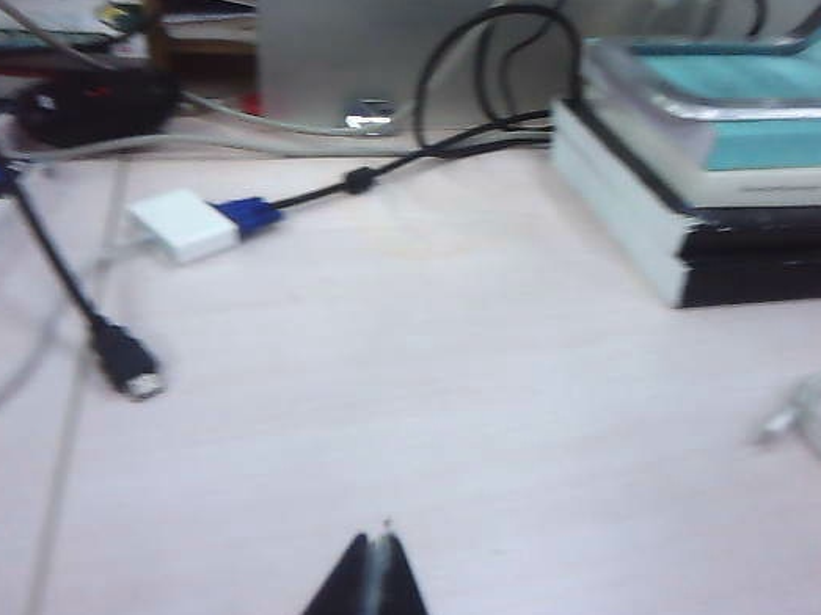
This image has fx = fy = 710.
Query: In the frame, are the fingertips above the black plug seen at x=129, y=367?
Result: No.
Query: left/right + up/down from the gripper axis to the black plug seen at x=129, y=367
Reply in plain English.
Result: Go 135 mm to the left and 114 mm down.
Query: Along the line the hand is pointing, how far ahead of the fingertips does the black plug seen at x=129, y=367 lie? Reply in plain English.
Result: I'd say 196 mm.
